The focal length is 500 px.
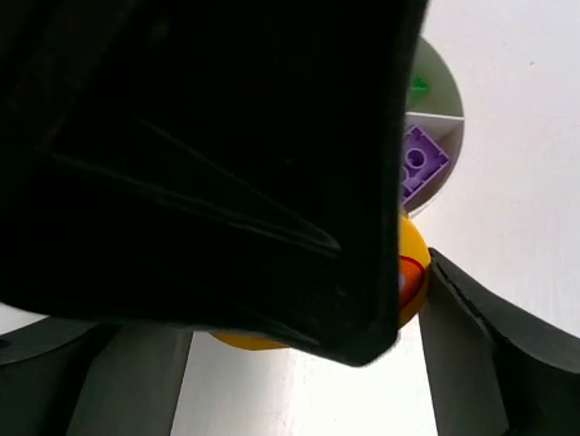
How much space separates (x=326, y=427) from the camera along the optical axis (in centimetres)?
32.8

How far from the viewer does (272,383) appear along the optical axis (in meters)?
0.334

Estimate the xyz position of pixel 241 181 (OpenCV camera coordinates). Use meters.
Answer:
(-0.006, -0.005, 0.070)

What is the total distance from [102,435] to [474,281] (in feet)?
0.269

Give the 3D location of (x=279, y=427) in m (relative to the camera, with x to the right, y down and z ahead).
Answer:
(-0.006, 0.136, 0.327)

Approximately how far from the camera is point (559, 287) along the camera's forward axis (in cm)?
36.3

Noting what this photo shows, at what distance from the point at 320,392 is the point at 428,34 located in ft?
0.996

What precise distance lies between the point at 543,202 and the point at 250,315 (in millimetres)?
363

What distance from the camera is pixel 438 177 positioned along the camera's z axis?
0.945 feet

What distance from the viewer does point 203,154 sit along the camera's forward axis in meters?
0.067

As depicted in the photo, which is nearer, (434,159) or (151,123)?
(151,123)

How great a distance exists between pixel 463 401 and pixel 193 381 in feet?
0.865

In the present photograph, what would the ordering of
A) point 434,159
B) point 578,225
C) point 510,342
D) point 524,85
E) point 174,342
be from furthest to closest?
point 524,85
point 578,225
point 434,159
point 174,342
point 510,342

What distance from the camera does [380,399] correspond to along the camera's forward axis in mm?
335

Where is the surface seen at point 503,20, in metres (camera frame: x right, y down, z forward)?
(0.193, -0.178, 0.427)

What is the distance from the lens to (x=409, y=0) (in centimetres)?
5.0

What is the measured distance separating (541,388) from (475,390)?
2.9 centimetres

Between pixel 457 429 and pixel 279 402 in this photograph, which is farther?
pixel 279 402

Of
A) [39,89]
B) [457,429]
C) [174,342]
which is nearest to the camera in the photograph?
[39,89]

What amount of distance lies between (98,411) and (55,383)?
16 millimetres

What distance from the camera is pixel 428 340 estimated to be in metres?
0.131

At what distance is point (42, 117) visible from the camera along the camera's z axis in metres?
0.051

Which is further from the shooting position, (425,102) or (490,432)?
(425,102)
